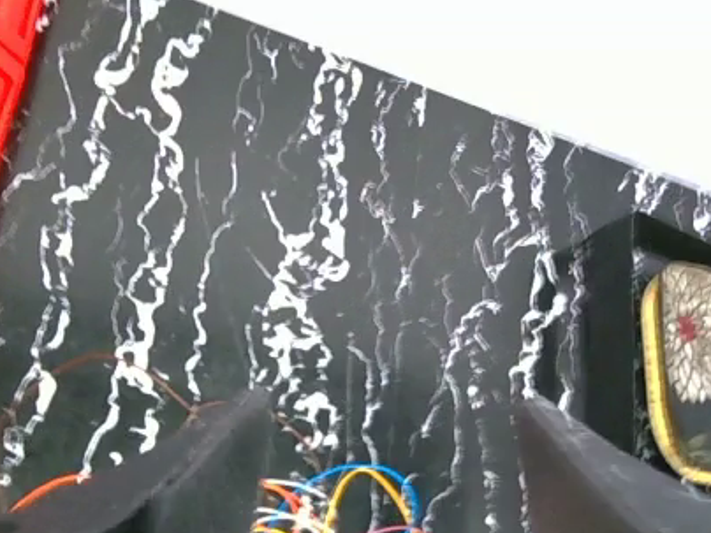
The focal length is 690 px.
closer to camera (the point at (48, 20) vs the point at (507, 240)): The point at (48, 20)
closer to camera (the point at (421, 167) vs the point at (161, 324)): The point at (161, 324)
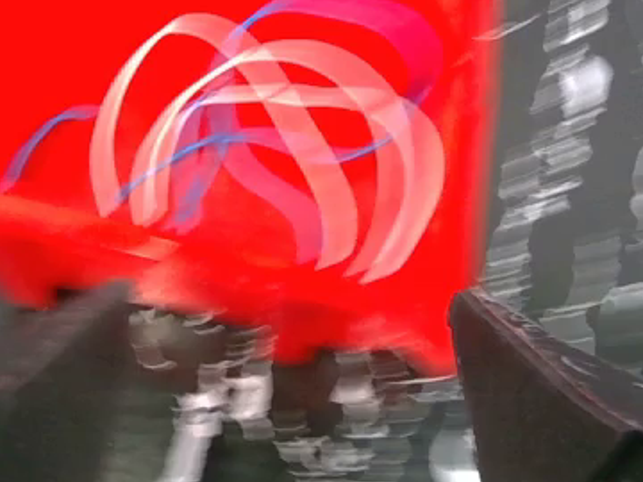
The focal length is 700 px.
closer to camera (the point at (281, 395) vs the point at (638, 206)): The point at (281, 395)
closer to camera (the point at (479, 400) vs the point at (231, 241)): The point at (479, 400)
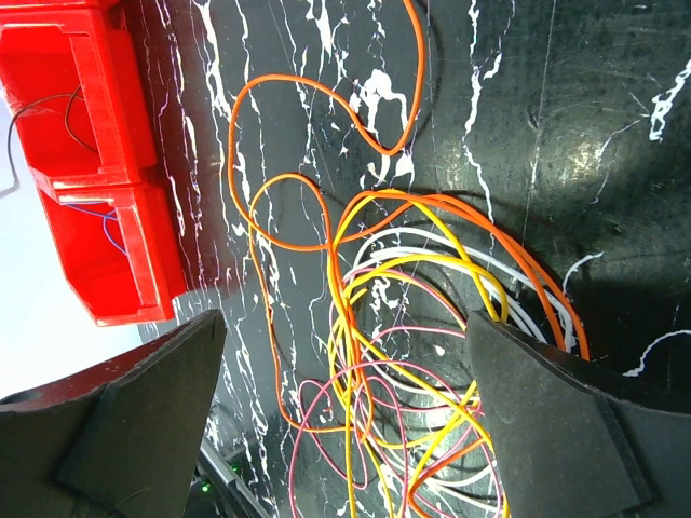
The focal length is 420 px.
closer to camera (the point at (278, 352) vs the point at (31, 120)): The point at (278, 352)
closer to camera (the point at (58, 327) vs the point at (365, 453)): The point at (365, 453)
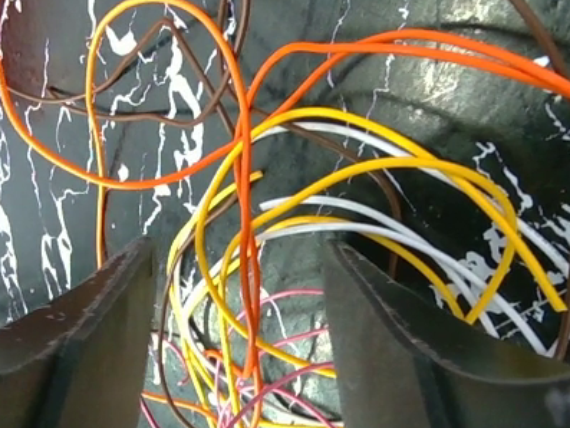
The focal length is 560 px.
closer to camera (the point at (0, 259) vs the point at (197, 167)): The point at (197, 167)
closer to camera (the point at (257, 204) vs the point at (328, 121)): The point at (328, 121)
